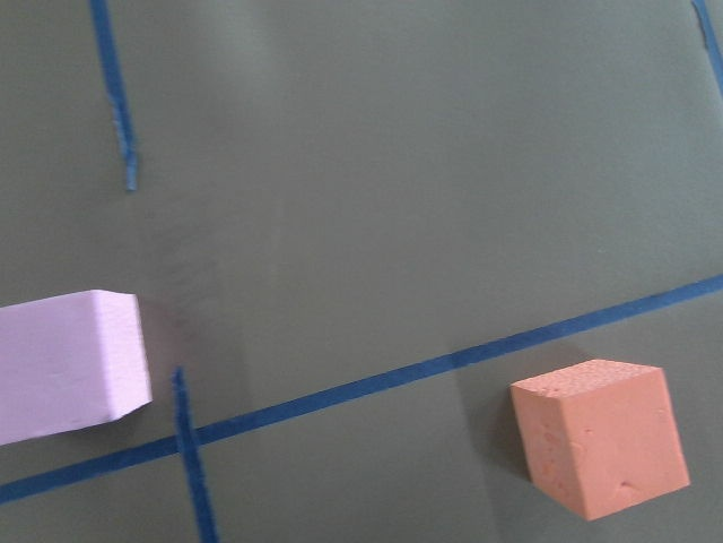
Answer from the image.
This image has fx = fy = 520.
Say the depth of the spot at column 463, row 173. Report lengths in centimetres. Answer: 34 centimetres.
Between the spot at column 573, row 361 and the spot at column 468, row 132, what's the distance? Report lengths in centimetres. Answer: 16 centimetres.
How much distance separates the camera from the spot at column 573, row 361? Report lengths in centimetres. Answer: 33 centimetres.
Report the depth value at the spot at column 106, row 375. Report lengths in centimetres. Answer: 24 centimetres.
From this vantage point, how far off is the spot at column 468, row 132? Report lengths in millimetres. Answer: 339 millimetres.
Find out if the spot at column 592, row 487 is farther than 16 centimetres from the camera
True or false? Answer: True.
